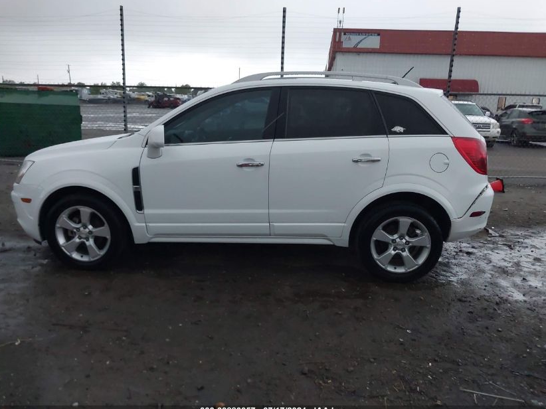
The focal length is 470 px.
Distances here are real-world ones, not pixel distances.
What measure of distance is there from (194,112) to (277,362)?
2408 mm

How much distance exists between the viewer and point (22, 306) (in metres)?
3.78

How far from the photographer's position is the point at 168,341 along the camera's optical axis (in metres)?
3.31

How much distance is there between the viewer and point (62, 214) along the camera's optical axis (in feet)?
14.3

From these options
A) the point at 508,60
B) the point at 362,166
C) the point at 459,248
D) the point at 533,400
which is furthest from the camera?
the point at 508,60

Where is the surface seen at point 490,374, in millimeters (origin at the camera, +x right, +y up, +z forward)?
(1404, -1095, 3007)

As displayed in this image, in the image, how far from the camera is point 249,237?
14.5 ft

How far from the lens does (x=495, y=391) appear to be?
2.83 meters

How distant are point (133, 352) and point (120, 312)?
2.07 feet

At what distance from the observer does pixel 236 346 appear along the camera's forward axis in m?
3.26

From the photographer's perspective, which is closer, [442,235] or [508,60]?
[442,235]

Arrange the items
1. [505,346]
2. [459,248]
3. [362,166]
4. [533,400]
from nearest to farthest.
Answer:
1. [533,400]
2. [505,346]
3. [362,166]
4. [459,248]

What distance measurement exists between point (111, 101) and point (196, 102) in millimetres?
18804

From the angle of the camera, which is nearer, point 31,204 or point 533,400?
point 533,400

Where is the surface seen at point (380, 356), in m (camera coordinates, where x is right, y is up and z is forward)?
(0.73, -1.03, 3.18)

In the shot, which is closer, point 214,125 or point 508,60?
point 214,125

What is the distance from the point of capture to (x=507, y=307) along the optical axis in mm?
3942

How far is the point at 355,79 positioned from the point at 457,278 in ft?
7.28

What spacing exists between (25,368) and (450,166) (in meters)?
3.61

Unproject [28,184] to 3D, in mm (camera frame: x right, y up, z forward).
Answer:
(-2287, 190, 4403)

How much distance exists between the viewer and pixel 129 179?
4.29 meters

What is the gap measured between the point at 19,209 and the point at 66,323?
1532mm

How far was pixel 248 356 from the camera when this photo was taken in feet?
10.3
